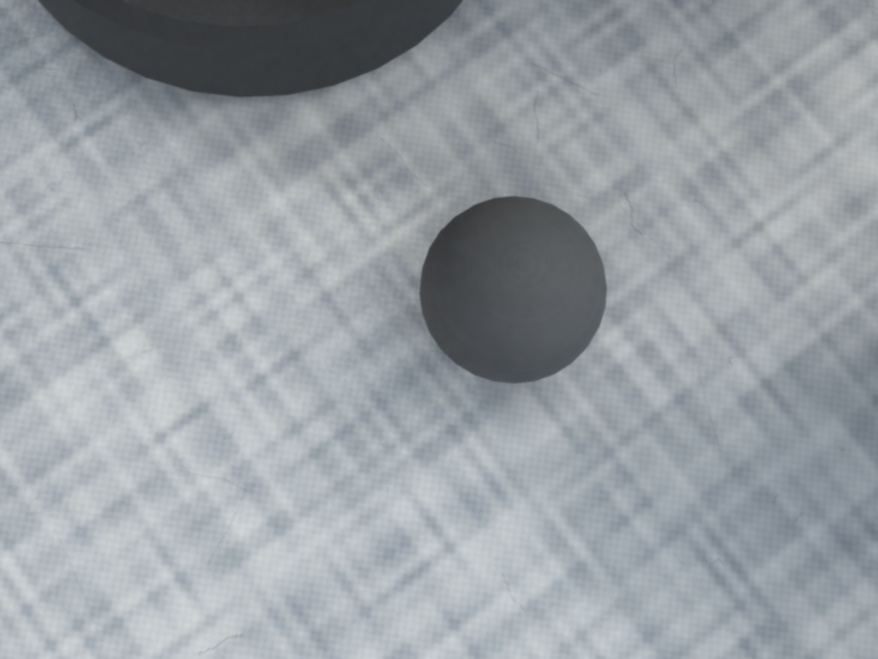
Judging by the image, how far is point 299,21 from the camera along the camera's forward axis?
1.058 feet

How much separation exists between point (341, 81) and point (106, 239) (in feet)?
0.228

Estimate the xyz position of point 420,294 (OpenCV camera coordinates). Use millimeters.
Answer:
(-4, -8, 322)

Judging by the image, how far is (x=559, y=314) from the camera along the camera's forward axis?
0.306 metres

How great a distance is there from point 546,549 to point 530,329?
2.30 inches

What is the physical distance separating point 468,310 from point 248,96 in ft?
0.287

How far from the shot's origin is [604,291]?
318 millimetres

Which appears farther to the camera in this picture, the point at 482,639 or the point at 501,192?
the point at 501,192

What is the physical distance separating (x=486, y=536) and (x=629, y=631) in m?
0.040

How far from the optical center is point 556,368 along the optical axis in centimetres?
31.7

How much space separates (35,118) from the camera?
0.350 m

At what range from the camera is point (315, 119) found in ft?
1.162

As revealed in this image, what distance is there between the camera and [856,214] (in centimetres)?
35.7

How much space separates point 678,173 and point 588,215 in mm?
26

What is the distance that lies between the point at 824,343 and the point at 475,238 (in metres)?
0.098

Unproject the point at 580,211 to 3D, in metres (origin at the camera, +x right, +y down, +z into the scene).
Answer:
(0.035, -0.029, 0.353)

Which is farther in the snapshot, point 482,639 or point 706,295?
point 706,295

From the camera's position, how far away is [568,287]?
30.6 centimetres

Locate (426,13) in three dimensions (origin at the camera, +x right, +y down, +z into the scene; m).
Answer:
(-0.003, -0.077, 0.343)

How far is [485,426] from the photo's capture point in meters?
0.338
